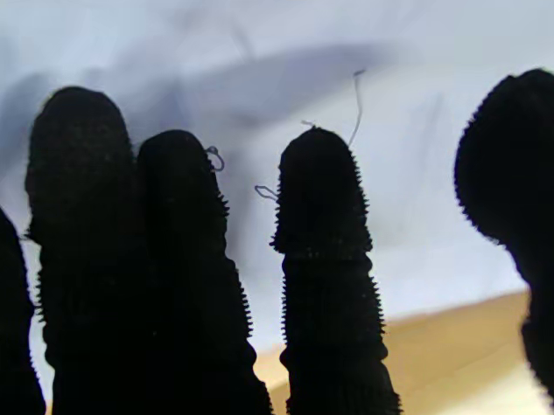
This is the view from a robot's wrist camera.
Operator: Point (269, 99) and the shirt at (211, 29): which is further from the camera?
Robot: My answer is point (269, 99).
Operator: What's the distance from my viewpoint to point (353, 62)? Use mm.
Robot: The camera is 134 millimeters from point (353, 62).
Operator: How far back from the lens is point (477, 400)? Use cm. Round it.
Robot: It's roughly 49 centimeters from the lens.
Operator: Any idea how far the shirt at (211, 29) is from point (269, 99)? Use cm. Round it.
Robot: Best guess: 3 centimeters.
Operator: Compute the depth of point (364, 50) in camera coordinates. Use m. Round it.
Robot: Close to 0.13 meters.
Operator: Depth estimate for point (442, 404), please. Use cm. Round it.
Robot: Roughly 48 centimeters.
